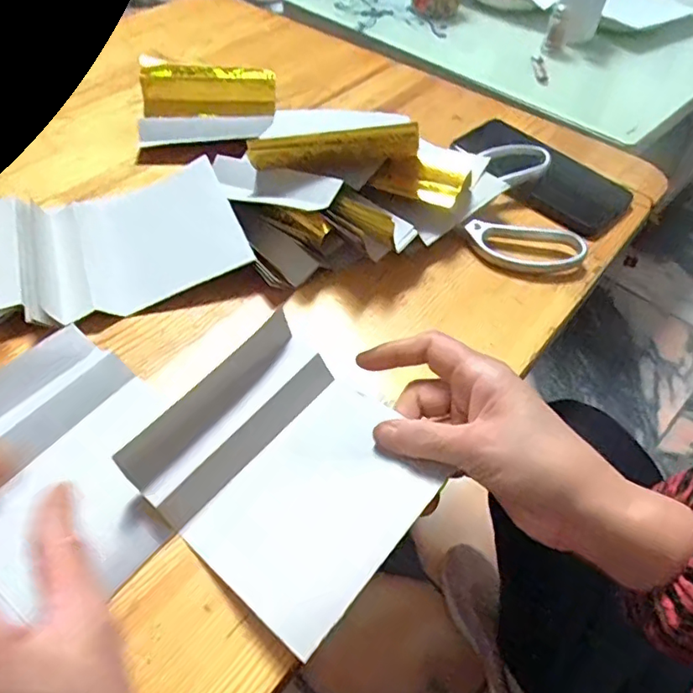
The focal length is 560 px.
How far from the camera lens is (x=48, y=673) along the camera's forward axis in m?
0.177

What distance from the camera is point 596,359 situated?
114.6cm

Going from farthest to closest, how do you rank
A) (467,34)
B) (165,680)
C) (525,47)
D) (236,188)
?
(467,34) > (525,47) > (236,188) > (165,680)

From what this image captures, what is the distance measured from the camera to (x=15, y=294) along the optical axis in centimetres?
39.3

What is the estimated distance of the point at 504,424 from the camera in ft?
0.936

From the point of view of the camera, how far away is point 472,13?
3.636ft

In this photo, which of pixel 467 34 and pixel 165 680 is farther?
pixel 467 34

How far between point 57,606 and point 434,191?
38.9 centimetres

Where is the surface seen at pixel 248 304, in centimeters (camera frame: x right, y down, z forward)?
(-7.4, -3.1, 42.6)

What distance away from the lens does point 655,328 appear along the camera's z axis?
1245mm

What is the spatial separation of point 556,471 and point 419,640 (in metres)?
0.611

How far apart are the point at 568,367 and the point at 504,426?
3.007 feet

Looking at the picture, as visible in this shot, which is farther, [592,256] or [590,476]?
[592,256]

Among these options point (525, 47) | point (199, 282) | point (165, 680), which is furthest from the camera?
point (525, 47)

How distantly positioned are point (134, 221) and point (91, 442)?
20.4 cm

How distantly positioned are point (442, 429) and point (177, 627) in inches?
6.63

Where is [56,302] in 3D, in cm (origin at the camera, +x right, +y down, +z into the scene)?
(-20.8, -3.2, 40.3)

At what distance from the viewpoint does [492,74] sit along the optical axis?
108.9 centimetres

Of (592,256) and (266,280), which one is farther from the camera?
(592,256)

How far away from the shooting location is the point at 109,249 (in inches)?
17.37

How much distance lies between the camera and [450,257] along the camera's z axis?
18.23 inches

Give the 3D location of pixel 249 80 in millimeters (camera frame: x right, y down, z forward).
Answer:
(-97, -266, 562)

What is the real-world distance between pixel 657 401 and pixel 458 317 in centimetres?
85.5
